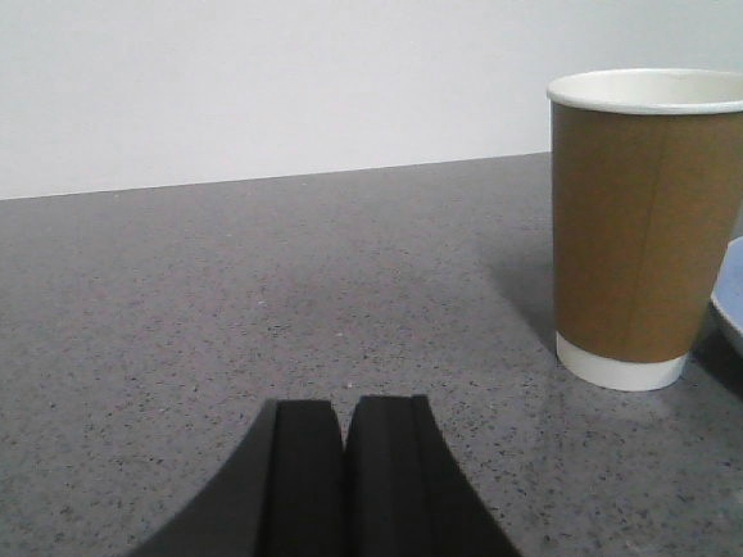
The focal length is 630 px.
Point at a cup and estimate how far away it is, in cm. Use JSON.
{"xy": [657, 146], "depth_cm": 23.9}
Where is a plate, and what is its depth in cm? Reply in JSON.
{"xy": [739, 298], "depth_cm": 33.4}
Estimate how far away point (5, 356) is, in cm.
35.9
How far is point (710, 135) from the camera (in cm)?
23.3
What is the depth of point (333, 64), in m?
0.62
